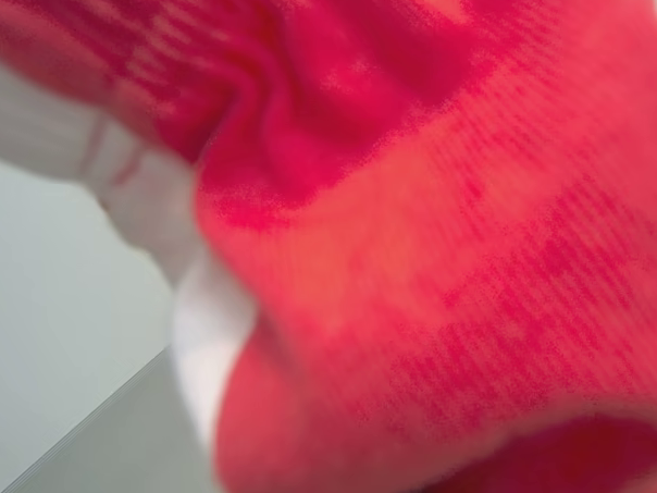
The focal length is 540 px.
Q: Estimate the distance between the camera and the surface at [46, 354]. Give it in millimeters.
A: Depth: 712 millimeters.
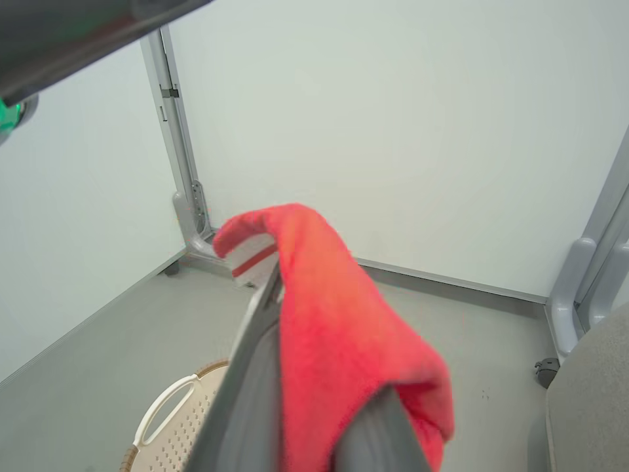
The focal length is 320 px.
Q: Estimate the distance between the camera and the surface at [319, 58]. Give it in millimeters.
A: Depth: 666 millimeters.
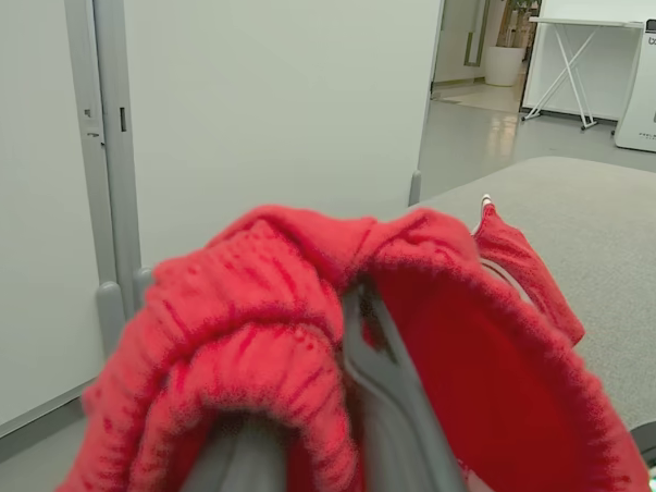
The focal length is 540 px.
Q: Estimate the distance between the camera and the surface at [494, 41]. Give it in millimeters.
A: Depth: 4643 millimeters.
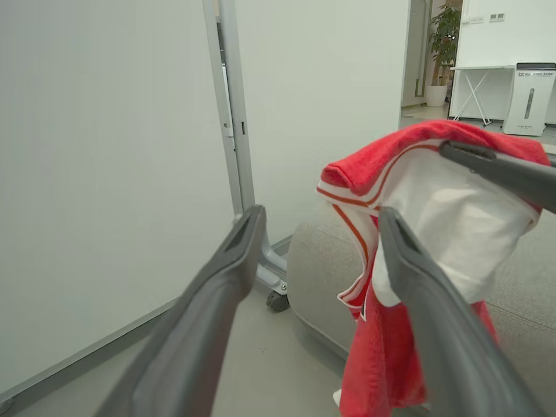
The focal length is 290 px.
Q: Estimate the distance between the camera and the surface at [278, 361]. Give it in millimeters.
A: Depth: 658 millimeters.
